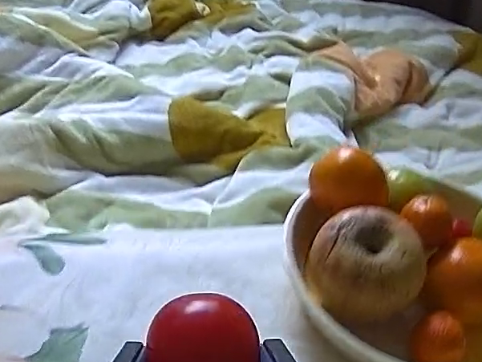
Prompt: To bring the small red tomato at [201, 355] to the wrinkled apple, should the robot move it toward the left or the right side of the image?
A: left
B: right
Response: B: right

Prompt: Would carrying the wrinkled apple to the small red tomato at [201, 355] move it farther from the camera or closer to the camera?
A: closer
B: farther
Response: A: closer

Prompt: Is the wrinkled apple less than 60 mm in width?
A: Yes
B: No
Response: B: No

